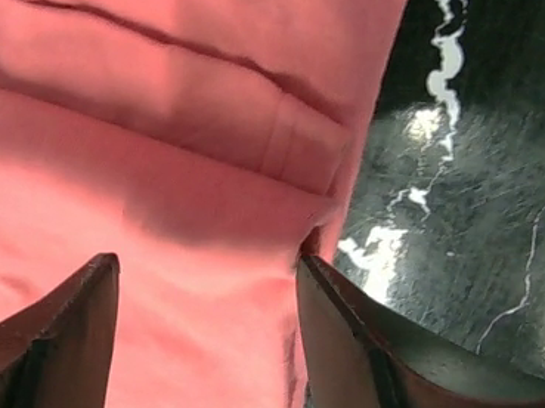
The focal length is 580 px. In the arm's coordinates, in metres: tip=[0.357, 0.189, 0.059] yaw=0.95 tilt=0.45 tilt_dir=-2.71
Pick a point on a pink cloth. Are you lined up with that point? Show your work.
Pink cloth: pixel (34, 51)
Spot straight below the gripper: (213, 254)
Offset right in the image ≈ -0.069 m
Offset up in the image ≈ 0.036 m
Image right, in the arm's axes = (cos(yaw), sin(yaw)) = (cos(0.95), sin(0.95)) = (0.582, 0.813)
Image up, in the arm's axes = (-sin(yaw), cos(yaw)) = (-0.813, 0.582)
Move = offset right × image right + offset up × image up = -0.069 × (0.582, 0.813) + 0.036 × (-0.813, 0.582) = (-0.069, -0.035) m
Target = tip + move = (0.357, 0.189) + (-0.069, -0.035) = (0.288, 0.154) m
Distance to move = √((-0.069)² + (-0.035)²) = 0.077 m
Lined up (within 0.02 m)? 0.077 ≥ 0.02, so no
